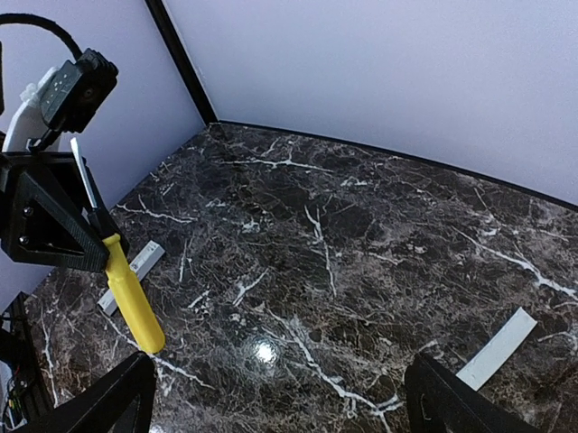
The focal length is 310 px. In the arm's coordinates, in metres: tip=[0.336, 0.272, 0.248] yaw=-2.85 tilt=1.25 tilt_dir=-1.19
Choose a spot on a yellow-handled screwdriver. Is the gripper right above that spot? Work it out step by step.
Yellow-handled screwdriver: pixel (125, 286)
Where the gripper would land: (347, 431)
Gap right in the picture ≈ -0.106 m
Gap up in the picture ≈ 0.061 m
Picture right, in the arm's axes = (cos(yaw), sin(yaw)) = (cos(-2.85), sin(-2.85)) = (-0.958, -0.287)
Picture up, in the arm's axes = (-sin(yaw), cos(yaw)) = (0.287, -0.958)
Move = gap right · picture right + gap up · picture up = -0.106 · (-0.958, -0.287) + 0.061 · (0.287, -0.958) = (0.119, -0.028) m
New position = tip + move = (0.336, 0.272) + (0.119, -0.028) = (0.455, 0.244) m
Length of the move = √(0.119² + (-0.028)²) = 0.122 m
Lined up (within 0.02 m)? 0.122 ≥ 0.02, so no
